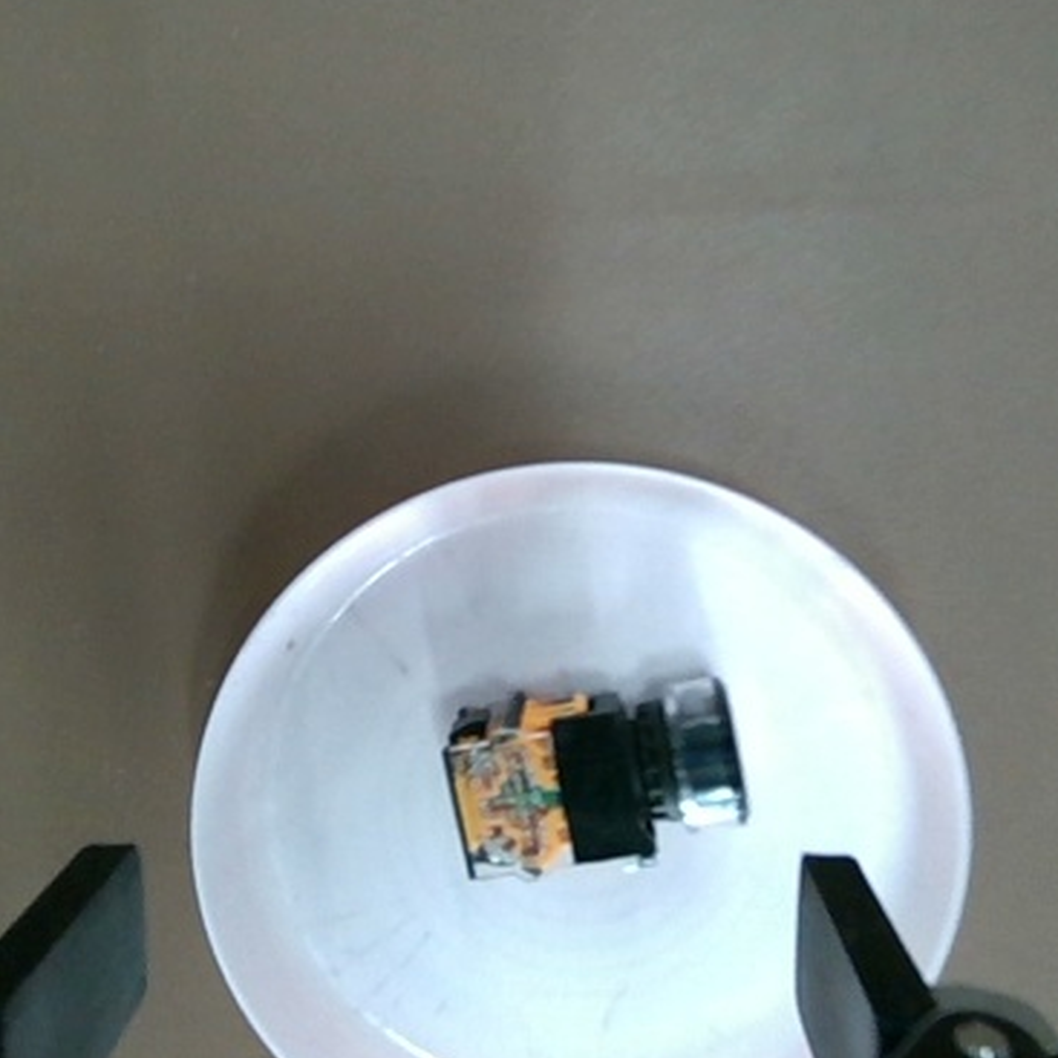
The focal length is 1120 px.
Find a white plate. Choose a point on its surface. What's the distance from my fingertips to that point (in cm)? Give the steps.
Where the fingertips would meet: pixel (481, 880), depth ≈ 16.4 cm
White plate: pixel (595, 1016), depth ≈ 28.7 cm
Ahead = object depth − fingertip depth = 28.7 − 16.4 = 12.3 cm
Right of the fingertips ≈ 2.1 cm
Down from the fingertips ≈ 8.0 cm
Distance = √(ahead² + right² + down²) = √(12.3² + 2.1² + 8.0²) = 14.8 cm
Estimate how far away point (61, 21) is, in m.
0.260
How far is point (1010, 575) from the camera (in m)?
0.278
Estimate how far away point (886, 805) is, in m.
0.277
